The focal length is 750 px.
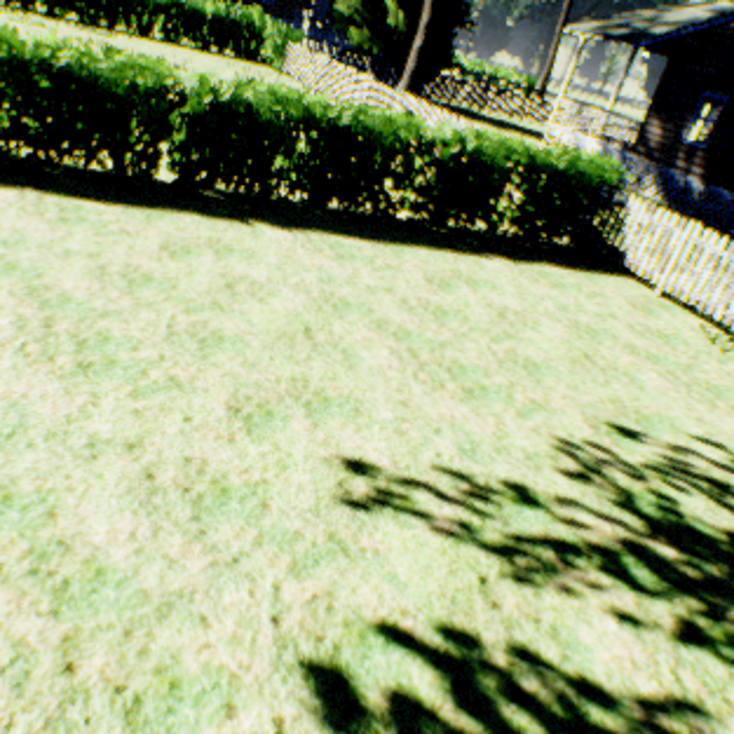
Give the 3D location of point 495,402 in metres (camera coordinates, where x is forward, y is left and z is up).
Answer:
(8.18, -1.33, -0.38)

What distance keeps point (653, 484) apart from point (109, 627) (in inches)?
214

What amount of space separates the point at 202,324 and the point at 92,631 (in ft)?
14.3

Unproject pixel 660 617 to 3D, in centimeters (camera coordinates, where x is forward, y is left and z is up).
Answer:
(559, -207, -181)

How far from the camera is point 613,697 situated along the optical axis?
15.5 feet

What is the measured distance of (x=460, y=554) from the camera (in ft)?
18.2

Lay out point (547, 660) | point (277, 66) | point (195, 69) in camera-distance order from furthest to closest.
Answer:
point (277, 66)
point (195, 69)
point (547, 660)

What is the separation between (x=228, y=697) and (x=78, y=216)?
773 centimetres

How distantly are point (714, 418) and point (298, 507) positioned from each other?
6.18 meters

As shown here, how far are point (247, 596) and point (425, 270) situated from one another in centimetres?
811

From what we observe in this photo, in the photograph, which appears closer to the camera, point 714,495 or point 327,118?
point 714,495

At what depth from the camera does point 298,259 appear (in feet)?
35.2

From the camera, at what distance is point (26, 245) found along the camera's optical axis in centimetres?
844

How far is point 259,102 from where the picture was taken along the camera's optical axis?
39.2ft

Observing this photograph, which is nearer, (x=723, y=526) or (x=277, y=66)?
(x=723, y=526)

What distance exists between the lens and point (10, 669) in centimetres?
355

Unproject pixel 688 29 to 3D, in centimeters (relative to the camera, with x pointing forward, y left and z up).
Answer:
(2570, -1013, 1079)

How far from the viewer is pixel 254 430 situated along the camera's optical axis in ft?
20.5

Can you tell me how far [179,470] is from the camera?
17.9ft

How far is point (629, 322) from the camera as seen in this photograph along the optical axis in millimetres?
12375

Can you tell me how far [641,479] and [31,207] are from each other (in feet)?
26.4

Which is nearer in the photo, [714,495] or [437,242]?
[714,495]

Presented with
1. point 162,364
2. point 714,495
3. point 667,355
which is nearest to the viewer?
point 162,364
